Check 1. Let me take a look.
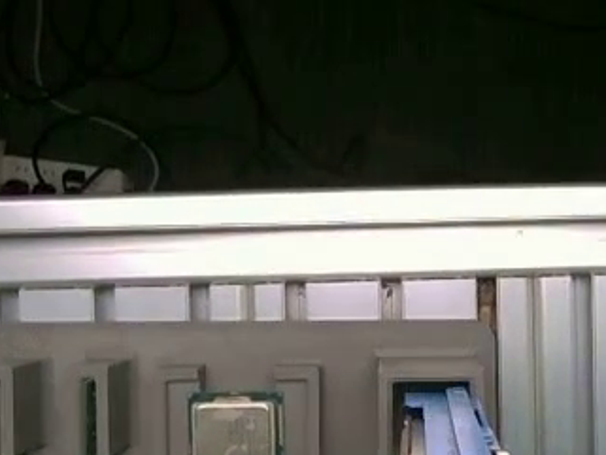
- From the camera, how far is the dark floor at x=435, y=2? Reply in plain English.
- The dark floor at x=435, y=2 sits about 1148 mm away.
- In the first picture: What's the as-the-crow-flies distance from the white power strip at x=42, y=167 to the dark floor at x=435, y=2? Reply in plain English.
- It's about 639 mm.
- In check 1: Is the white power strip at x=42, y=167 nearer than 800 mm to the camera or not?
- no
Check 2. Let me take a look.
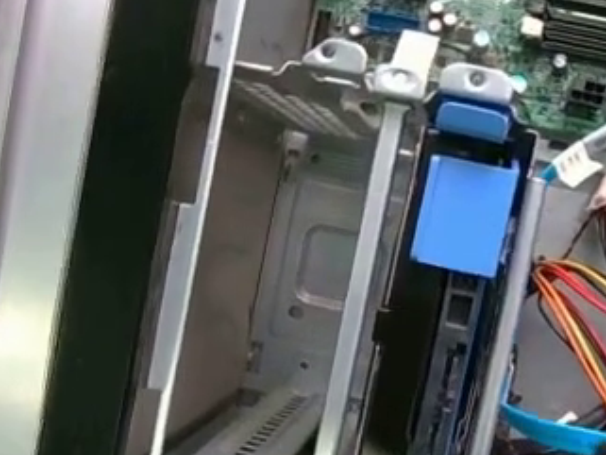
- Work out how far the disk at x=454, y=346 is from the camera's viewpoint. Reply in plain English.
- That's 180 mm.
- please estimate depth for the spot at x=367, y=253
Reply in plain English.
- Roughly 183 mm from the viewpoint.
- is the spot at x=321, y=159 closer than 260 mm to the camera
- no
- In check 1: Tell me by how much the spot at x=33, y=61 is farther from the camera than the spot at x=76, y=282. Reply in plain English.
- 905 mm.
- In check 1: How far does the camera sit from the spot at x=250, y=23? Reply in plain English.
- Roughly 1185 mm from the viewpoint.
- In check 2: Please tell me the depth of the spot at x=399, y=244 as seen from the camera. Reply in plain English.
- About 182 mm from the camera.
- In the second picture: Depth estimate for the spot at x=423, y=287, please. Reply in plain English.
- It's 181 mm away.
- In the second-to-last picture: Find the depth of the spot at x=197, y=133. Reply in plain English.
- Its depth is about 1187 mm.
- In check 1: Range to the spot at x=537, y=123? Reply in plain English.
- 1120 mm.
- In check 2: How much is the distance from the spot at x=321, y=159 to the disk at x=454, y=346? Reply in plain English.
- My estimate is 172 mm.
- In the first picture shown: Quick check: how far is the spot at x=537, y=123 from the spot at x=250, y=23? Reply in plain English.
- 464 mm
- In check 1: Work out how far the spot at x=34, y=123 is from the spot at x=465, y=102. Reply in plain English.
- 660 mm or so.
